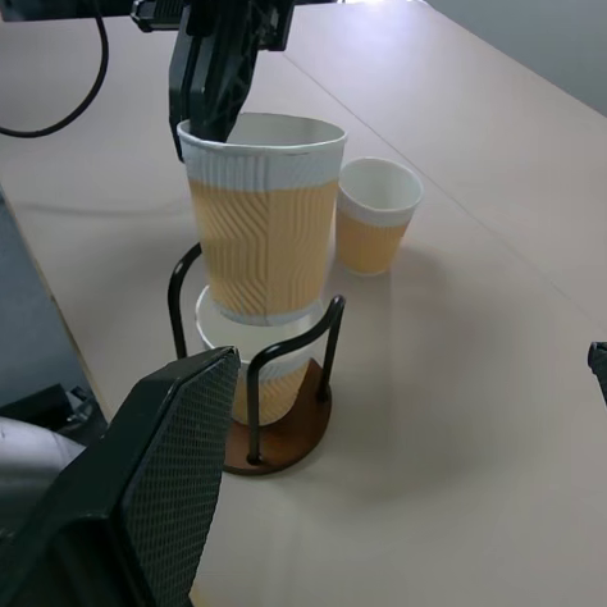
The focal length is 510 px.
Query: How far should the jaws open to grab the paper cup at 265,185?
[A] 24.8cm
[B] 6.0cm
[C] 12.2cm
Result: [B]
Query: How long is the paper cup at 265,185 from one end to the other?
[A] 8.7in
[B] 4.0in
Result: [B]
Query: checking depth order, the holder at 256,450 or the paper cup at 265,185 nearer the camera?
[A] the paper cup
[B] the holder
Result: [A]
